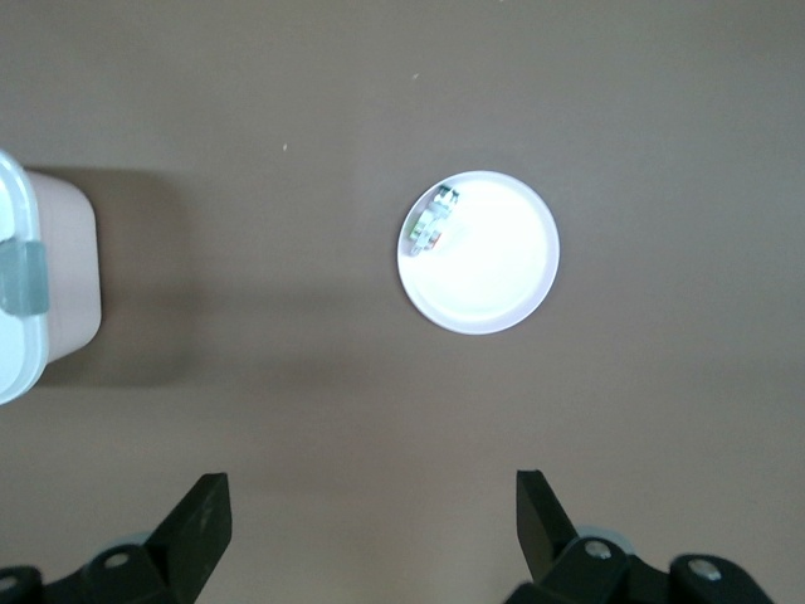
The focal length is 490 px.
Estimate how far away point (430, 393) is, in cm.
59.4
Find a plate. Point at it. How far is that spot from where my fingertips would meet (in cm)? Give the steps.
Where the fingertips would meet: pixel (373, 481), depth ~ 16.4 cm
Plate: pixel (487, 273), depth ~ 57.4 cm
Forward = object depth - fingertip depth = 57.4 - 16.4 = 41.0 cm
Right of the fingertips ~ 10.7 cm
Down from the fingertips ~ -9.5 cm
Total distance = sqrt(forward**2 + right**2 + down**2) = sqrt(41.0**2 + 10.7**2 + (-9.5)**2) = 43.4 cm
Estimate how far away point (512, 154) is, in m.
0.56
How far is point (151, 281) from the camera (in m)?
0.57
